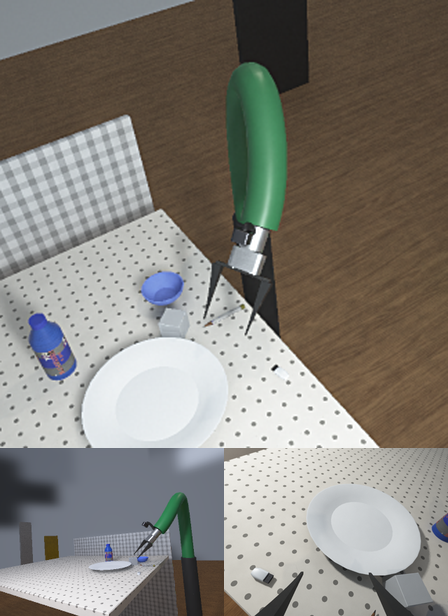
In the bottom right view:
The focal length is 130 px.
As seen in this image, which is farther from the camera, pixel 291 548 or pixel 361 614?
pixel 291 548

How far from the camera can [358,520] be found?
12.69 inches

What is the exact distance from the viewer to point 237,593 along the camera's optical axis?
198mm

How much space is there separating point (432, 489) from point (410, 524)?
27.0 cm

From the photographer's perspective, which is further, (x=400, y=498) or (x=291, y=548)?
(x=400, y=498)

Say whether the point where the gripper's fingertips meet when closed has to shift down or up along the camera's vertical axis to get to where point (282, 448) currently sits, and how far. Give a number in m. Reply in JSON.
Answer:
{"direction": "up", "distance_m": 0.359}

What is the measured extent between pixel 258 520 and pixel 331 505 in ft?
0.543

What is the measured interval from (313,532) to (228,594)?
163mm

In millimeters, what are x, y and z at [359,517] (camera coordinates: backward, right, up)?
(-328, 58, 37)

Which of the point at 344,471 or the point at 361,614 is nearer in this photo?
the point at 361,614

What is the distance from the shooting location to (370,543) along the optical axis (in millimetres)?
286

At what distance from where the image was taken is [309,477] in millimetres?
401

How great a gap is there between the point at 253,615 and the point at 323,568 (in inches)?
4.72

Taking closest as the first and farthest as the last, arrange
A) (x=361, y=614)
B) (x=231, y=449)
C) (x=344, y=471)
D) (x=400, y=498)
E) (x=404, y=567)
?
(x=361, y=614) < (x=404, y=567) < (x=400, y=498) < (x=344, y=471) < (x=231, y=449)

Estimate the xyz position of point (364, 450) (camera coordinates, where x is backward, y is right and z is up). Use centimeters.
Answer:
(-58.6, 12.4, 36.2)

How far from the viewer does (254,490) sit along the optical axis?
1.081 feet

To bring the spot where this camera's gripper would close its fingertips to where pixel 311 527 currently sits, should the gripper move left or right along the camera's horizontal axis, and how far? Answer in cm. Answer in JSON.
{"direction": "left", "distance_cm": 5.0}

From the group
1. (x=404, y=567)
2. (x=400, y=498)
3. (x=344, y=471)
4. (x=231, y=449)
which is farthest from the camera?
(x=231, y=449)

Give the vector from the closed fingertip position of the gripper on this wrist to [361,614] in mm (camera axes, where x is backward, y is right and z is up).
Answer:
(-41, 41, -77)

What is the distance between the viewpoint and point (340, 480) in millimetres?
419

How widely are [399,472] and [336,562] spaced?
478 millimetres

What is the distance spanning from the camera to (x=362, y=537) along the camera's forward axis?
0.293m

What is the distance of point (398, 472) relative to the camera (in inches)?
20.29

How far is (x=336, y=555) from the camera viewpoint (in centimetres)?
24.2

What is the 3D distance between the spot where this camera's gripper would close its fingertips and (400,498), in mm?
355

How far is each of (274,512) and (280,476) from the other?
145 mm

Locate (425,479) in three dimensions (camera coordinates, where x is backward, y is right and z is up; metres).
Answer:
(-0.515, 0.350, 0.205)
